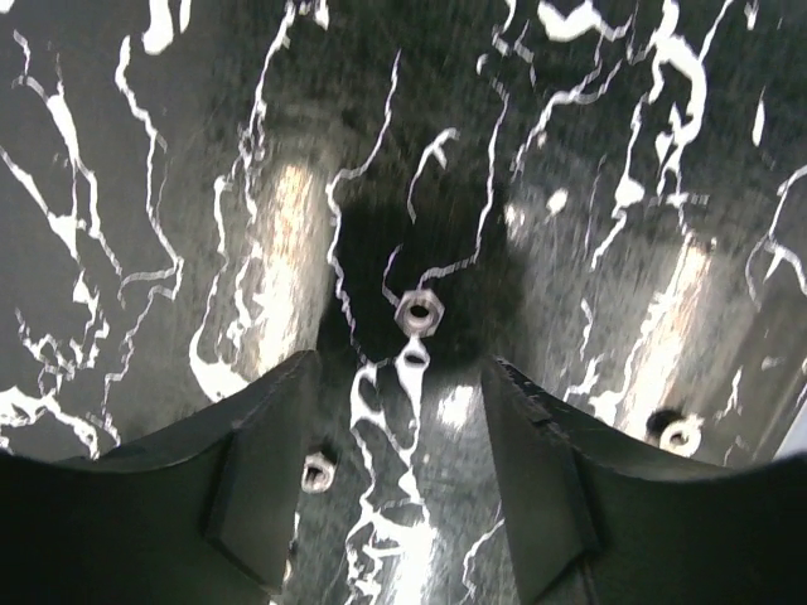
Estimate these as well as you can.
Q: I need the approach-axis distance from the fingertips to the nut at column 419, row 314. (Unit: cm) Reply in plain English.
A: Looks like 1.7 centimeters.
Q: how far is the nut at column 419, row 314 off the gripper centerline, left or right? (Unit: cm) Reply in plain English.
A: Probably 0.6 centimeters to the right.
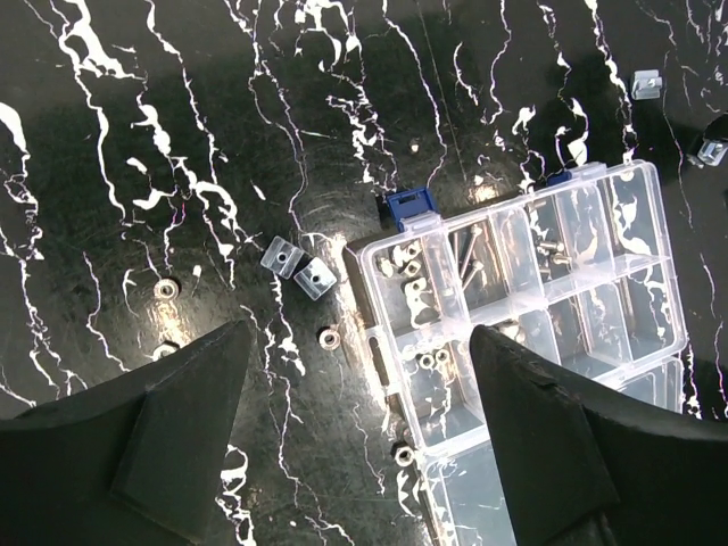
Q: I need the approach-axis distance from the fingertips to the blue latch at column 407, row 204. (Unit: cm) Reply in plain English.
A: Looks like 12.6 centimeters.
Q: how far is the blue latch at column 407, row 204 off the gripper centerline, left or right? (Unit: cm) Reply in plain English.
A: Probably 2.7 centimeters to the right.
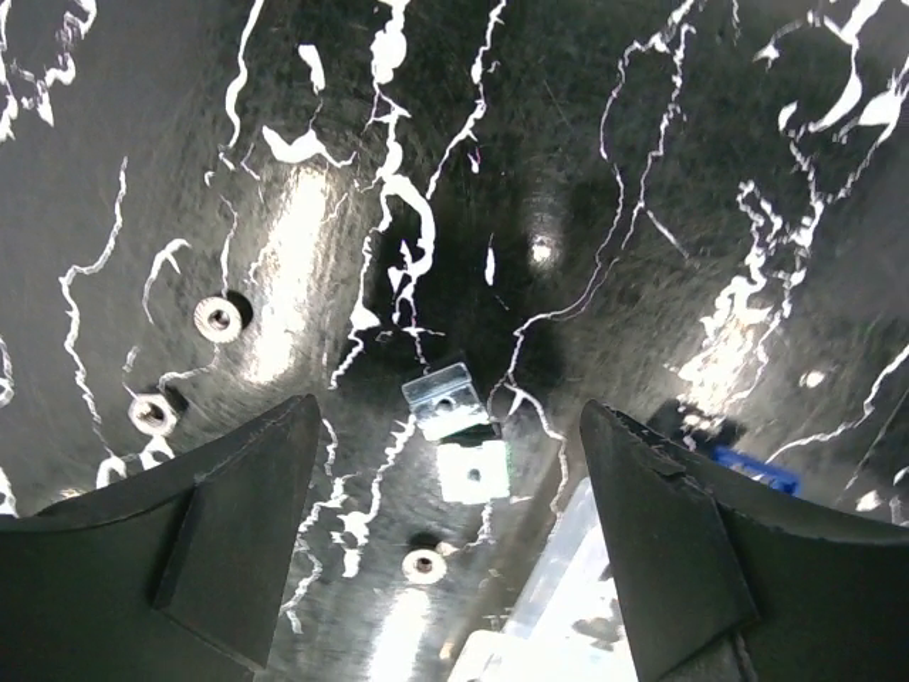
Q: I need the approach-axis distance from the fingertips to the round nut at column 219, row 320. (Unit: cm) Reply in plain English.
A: Looks like 2.8 centimeters.
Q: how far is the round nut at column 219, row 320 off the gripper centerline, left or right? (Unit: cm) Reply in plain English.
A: Probably 6.8 centimeters to the left.
